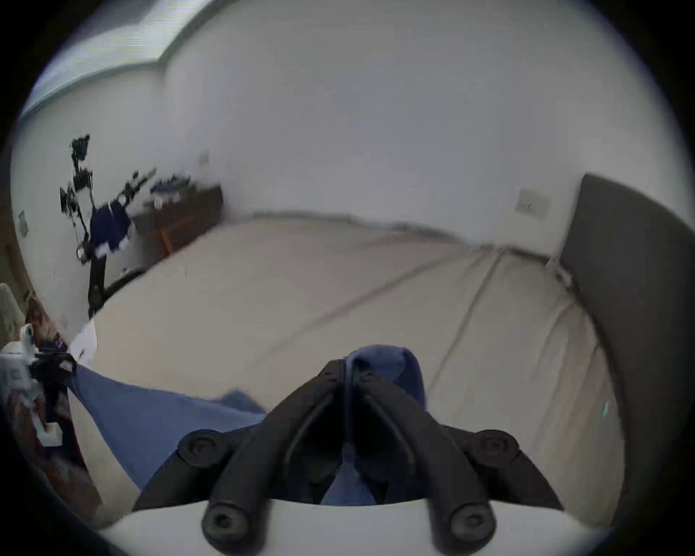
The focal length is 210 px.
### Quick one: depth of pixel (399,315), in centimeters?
About 52.7 centimeters from the camera.

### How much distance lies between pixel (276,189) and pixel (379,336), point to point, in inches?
About 44.6 inches, straight-line.

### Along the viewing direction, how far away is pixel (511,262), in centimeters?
74.3 centimeters, roughly.

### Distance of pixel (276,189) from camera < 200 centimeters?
yes

